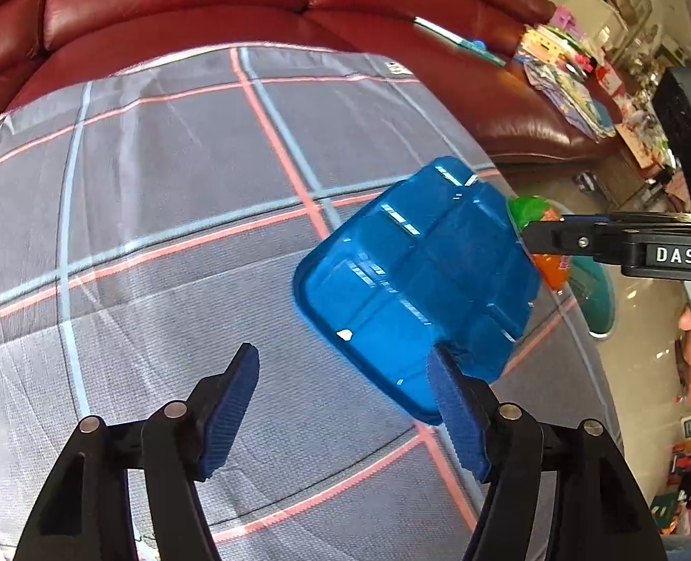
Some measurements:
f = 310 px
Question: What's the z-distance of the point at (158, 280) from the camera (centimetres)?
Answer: 14.1 cm

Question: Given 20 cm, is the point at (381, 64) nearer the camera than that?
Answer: nope

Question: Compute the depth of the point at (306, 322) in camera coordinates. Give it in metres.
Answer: 0.155 m

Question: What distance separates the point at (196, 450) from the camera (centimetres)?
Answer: 6.1 cm

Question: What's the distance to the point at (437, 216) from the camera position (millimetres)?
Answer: 138 mm

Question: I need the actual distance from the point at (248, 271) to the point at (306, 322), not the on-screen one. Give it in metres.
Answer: 0.041 m

